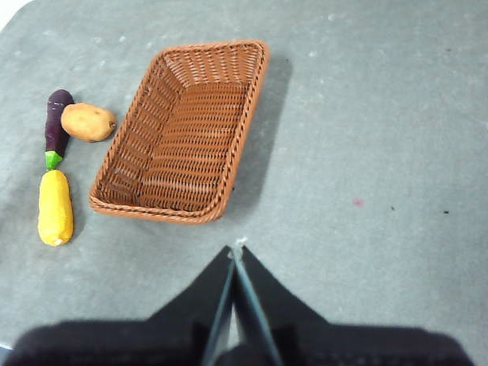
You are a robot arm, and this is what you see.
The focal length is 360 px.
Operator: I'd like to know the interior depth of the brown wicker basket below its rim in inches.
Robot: 2.1 inches
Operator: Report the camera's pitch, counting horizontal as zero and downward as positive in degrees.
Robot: 57 degrees
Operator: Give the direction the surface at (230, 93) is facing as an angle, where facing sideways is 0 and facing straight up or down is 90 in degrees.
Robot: 86 degrees
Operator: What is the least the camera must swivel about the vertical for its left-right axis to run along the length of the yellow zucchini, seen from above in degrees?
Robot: 76 degrees
